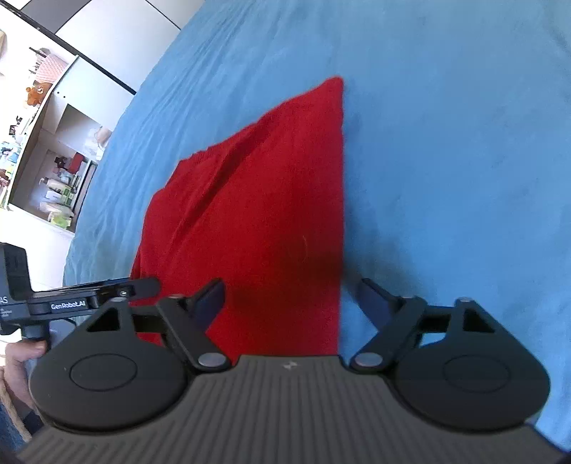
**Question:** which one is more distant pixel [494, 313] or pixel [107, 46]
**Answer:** pixel [107, 46]

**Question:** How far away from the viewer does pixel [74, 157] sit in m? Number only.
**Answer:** 0.864

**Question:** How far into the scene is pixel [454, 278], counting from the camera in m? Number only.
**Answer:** 0.123

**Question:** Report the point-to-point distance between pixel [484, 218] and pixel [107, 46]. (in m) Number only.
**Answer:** 1.138

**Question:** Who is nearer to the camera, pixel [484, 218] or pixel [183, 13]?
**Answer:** pixel [484, 218]

